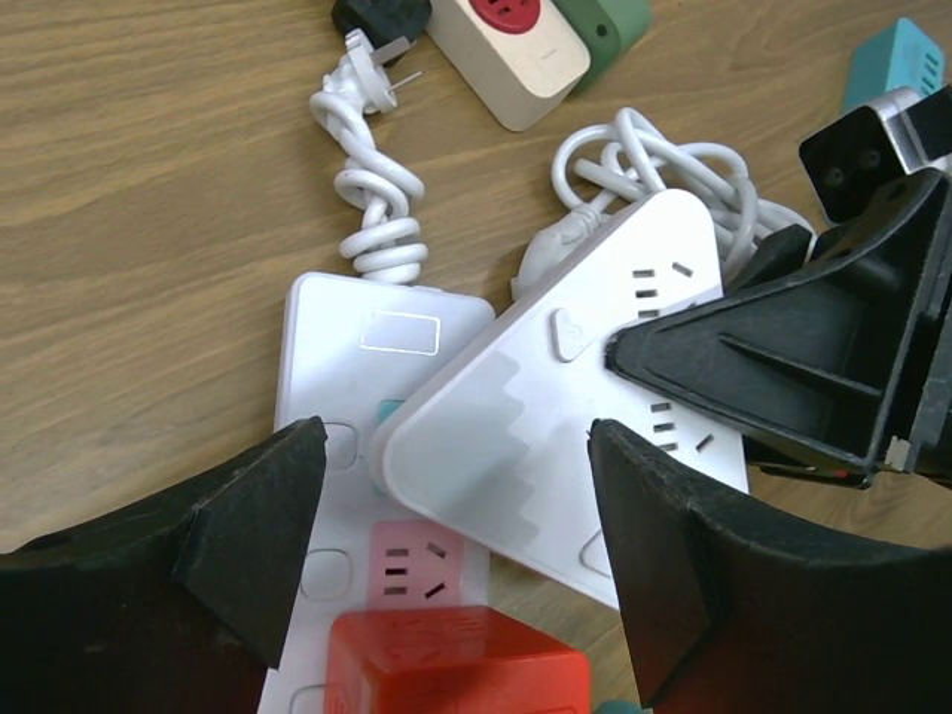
(1) Left or right: where is the small teal adapter seen at column 900, row 58 relative to the jaws?
Solution: right
(2) How far does the camera sit from the small teal adapter seen at column 900, row 58, in centimeters? No need to be exact.
Solution: 38 centimeters
